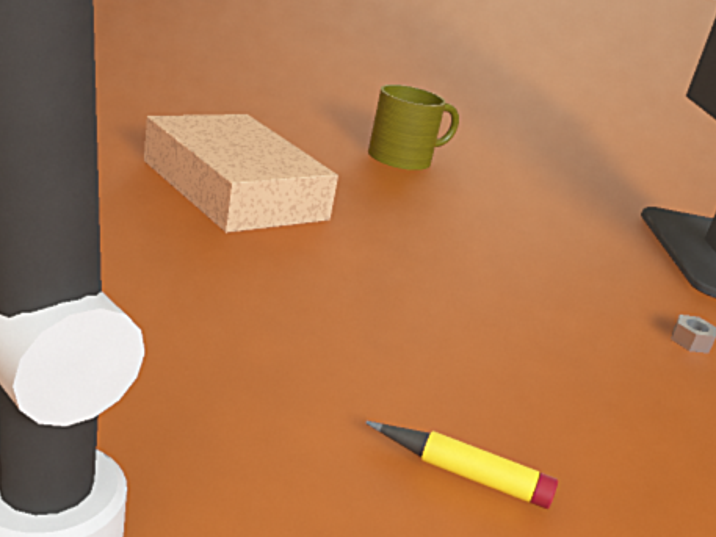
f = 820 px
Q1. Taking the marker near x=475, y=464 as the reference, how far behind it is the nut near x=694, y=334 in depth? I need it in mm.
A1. 205

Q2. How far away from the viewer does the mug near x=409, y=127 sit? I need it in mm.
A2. 931

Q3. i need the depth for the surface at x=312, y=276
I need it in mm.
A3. 671

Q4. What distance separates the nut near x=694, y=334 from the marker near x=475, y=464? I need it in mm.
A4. 301

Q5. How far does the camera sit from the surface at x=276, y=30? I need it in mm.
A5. 1493

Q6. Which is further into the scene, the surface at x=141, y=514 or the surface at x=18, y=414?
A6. surface at x=141, y=514

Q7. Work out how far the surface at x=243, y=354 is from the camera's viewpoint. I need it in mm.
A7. 551

